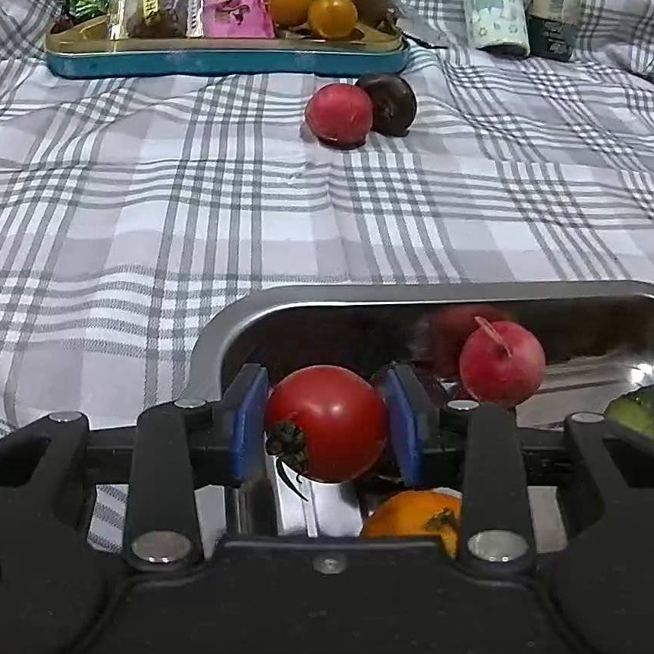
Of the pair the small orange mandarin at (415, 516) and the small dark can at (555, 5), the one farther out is the small dark can.
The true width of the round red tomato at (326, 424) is 3.2 centimeters.
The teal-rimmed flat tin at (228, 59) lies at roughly 41.1 centimeters from the camera.
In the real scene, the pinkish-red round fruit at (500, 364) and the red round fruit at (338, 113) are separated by 18.4 centimeters, point to point.
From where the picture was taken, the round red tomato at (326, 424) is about 13.2 centimeters away.
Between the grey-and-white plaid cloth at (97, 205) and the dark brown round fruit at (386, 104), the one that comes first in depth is the grey-and-white plaid cloth.
